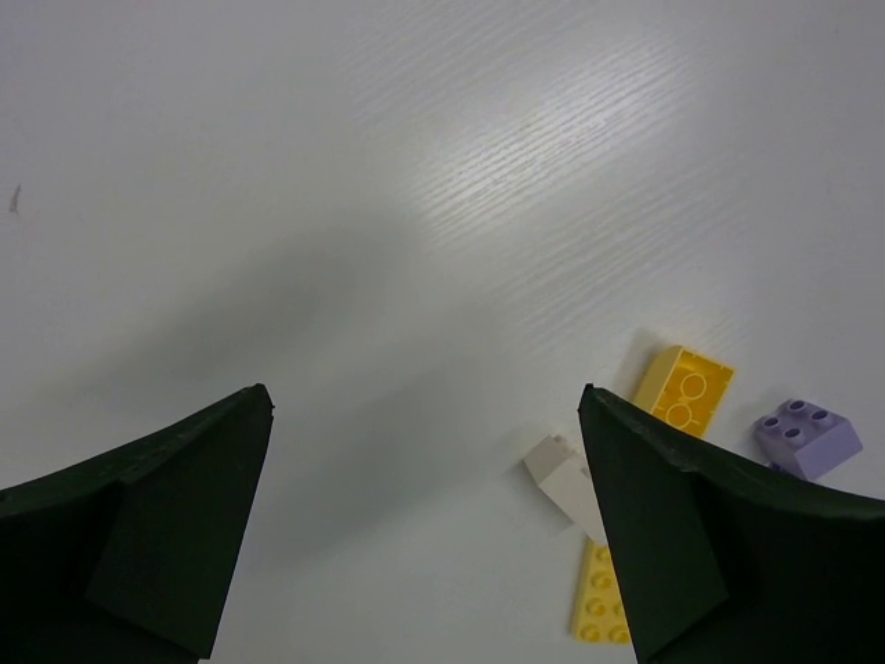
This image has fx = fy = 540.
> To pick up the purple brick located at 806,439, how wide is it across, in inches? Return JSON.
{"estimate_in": 1.5}
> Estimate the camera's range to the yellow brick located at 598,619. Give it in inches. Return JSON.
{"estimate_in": 11.4}
